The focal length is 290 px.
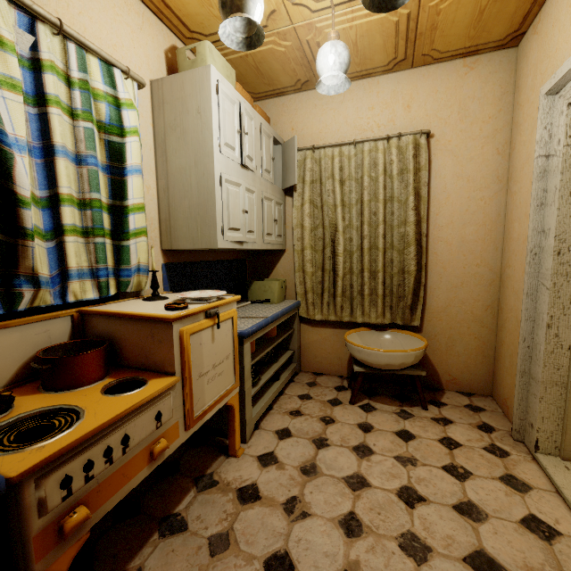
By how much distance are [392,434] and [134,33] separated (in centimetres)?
317

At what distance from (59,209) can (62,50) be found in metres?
0.74

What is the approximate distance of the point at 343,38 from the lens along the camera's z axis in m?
2.16

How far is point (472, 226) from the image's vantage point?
2508mm

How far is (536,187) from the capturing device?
1792mm

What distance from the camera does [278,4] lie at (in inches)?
73.2

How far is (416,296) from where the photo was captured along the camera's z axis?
103 inches

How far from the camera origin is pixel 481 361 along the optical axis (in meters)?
2.60

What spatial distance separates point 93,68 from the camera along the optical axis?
1.46 meters

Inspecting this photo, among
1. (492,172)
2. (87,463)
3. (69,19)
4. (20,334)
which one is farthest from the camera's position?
(492,172)

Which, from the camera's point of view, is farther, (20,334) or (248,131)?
(248,131)

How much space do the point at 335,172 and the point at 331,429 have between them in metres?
2.26

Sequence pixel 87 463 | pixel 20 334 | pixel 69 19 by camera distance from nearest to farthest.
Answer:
pixel 87 463 < pixel 20 334 < pixel 69 19

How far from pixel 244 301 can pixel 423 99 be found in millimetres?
2506

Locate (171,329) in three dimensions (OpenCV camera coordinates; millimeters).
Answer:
(-507, 197, 1272)

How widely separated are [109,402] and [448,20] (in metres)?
3.06

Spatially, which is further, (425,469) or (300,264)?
(300,264)

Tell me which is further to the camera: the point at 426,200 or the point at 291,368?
the point at 291,368

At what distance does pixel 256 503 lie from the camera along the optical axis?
1518mm

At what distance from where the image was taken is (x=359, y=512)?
1458 millimetres

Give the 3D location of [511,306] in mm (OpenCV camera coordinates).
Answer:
(1776, 165, 2242)

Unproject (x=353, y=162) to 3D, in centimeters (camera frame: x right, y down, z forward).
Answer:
(65, -117, 272)

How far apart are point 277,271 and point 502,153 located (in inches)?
89.4
